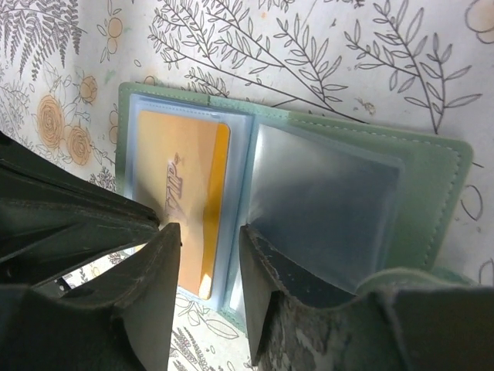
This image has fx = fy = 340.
Query: Which side is the tan-orange card at (182,142) on compared to the soft green fold-open card holder at (436,158) in the image, right or left?
[A] right
[B] left
Result: [B]
Query: Is the soft green fold-open card holder at (436,158) at a smaller or larger distance from the camera than the tan-orange card at (182,142)? Choose closer or farther.
[A] closer
[B] farther
Result: [A]
